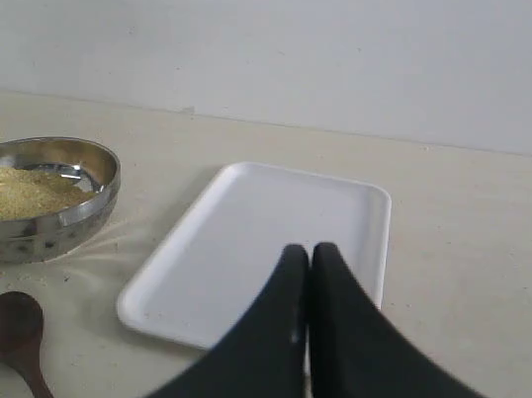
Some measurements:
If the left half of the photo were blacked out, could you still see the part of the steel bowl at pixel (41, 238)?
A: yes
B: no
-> B
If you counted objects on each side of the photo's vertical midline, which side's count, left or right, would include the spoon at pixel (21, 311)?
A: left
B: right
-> A
